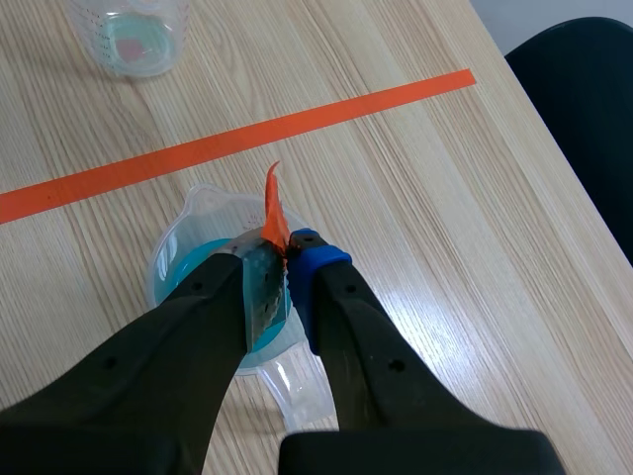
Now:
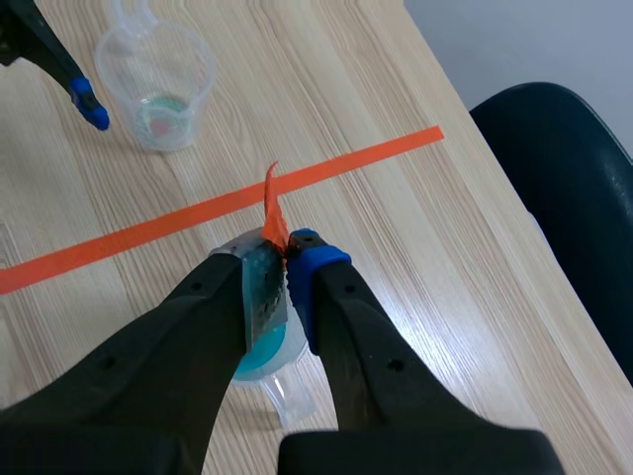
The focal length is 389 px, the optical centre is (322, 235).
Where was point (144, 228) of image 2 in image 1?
[108, 172]
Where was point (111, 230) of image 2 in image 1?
[62, 173]
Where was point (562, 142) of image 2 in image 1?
[616, 86]
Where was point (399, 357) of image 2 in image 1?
on the gripper
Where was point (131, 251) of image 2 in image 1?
[88, 202]
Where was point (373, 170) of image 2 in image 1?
[395, 115]
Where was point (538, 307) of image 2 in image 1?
[590, 281]
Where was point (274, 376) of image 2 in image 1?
[277, 362]
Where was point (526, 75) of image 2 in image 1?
hidden
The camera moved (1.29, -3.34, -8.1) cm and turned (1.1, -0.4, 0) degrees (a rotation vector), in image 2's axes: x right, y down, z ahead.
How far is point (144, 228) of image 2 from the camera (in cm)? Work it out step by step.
In image 1: (108, 172)
Lens distortion: small
With the camera's turn undone = (108, 172) rotated by (-1.1, 0.4, 0) degrees = (112, 180)
Parallax in y = 180 - 228 = -48 px
Pixels from centre = 180 - 235 = -55 px
Depth = (focal length · move down - pixels from centre · move ahead) / parallax = (389 · (-3.34) - (-55) · (-8.1)) / (-48) = (-1299.26 - 445.5) / (-48) = -1744.76 / (-48) = 36.3 cm
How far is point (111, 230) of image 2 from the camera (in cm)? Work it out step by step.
In image 1: (62, 173)
Lens distortion: small
With the camera's turn undone = (62, 173) rotated by (-1.1, 0.4, 0) degrees = (67, 181)
Parallax in y = 181 - 230 = -49 px
Pixels from centre = 181 - 235 = -54 px
Depth = (focal length · move down - pixels from centre · move ahead) / parallax = (389 · (-3.34) - (-54) · (-8.1)) / (-49) = (-1299.26 - 437.4) / (-49) = -1736.66 / (-49) = 35.4 cm
